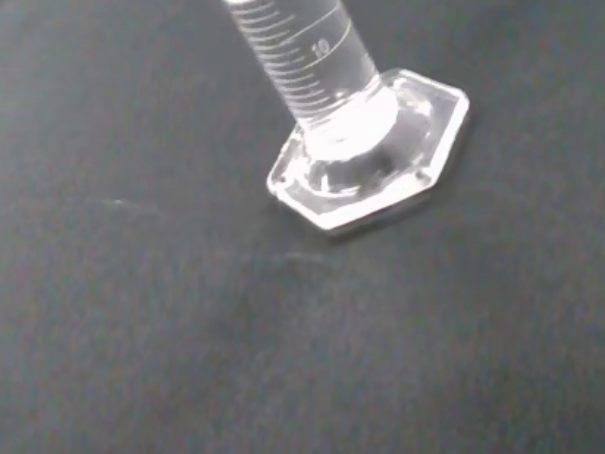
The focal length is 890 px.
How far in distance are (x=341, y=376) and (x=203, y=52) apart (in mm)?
186

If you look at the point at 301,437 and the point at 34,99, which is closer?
the point at 301,437

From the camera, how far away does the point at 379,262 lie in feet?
0.759

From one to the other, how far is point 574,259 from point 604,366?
0.098 feet

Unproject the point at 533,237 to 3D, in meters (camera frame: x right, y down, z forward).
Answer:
(0.055, 0.002, 0.213)

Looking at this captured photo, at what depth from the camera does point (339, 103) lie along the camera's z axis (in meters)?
0.240

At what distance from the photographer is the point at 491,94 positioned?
0.843ft

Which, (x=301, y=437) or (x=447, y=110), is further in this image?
(x=447, y=110)

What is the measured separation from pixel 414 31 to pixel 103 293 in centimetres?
13.2

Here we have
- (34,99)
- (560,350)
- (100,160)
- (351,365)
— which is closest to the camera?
(560,350)

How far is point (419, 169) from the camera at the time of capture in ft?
0.797

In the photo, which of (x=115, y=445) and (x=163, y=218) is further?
(x=163, y=218)

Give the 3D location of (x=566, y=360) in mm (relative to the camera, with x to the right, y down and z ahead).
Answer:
(54, 28, 186)

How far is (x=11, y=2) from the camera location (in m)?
0.504

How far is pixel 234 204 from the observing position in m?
0.278

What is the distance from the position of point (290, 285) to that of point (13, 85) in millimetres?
239

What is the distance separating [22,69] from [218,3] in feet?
0.366

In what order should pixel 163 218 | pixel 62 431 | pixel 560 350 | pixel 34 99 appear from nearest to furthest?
1. pixel 560 350
2. pixel 62 431
3. pixel 163 218
4. pixel 34 99

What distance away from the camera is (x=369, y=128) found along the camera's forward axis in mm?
246

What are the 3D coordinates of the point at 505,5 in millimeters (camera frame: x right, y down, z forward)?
(64, -70, 283)

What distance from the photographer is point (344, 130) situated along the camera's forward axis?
24.4 centimetres

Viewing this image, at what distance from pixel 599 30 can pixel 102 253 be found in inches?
6.56

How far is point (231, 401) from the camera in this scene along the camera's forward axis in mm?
222
